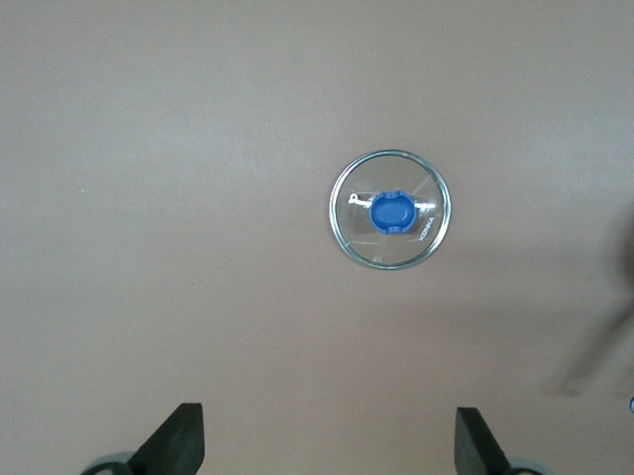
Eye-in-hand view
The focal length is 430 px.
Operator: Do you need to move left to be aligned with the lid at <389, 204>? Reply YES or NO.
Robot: NO.
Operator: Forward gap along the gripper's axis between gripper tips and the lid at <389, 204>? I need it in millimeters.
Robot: 410 mm.
